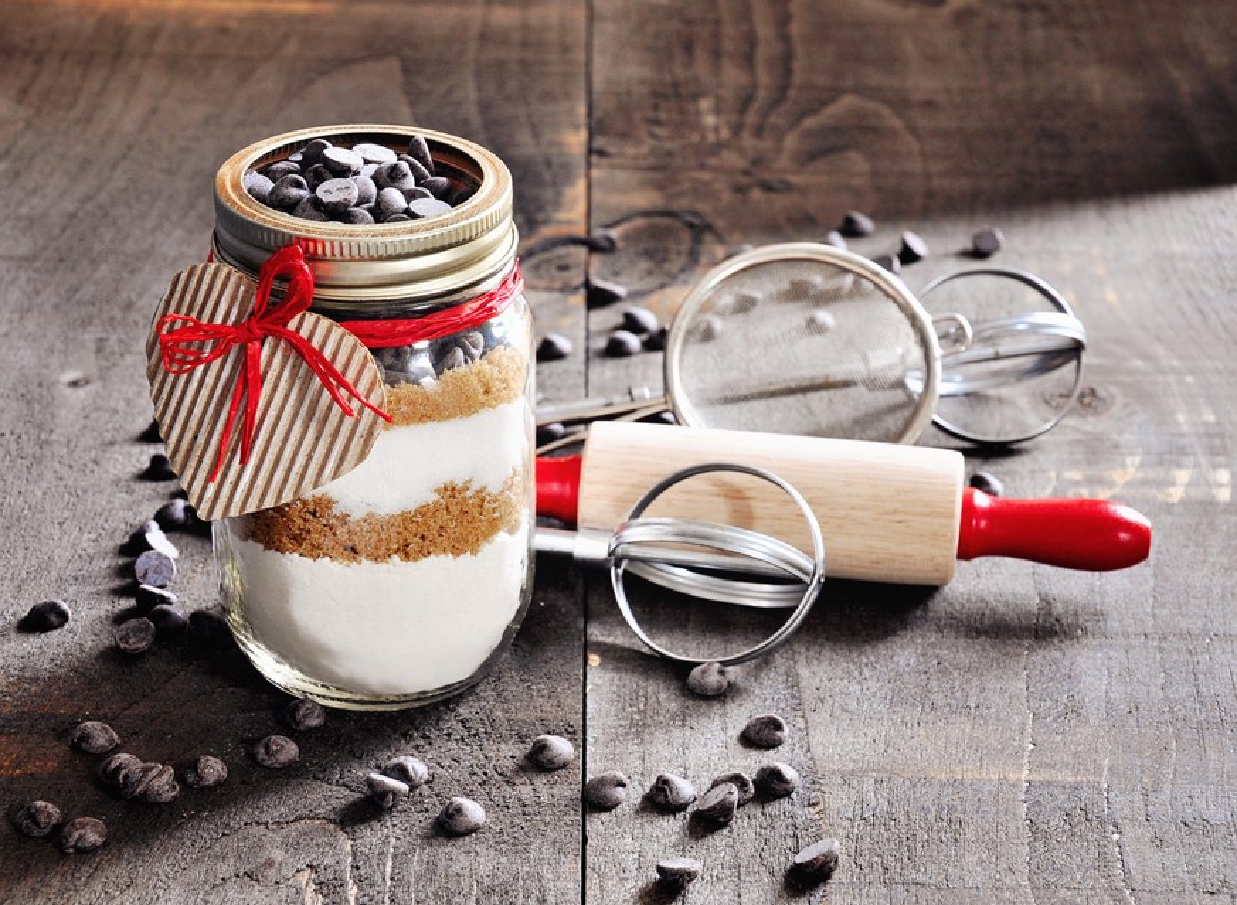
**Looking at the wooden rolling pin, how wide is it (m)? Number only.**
0.038

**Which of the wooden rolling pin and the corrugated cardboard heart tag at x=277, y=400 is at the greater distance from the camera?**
wooden rolling pin

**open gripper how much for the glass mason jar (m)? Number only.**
0.068

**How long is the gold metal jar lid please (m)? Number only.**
0.071

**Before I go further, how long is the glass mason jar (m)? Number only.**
0.144

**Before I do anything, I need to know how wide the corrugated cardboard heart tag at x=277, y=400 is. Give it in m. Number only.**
0.059

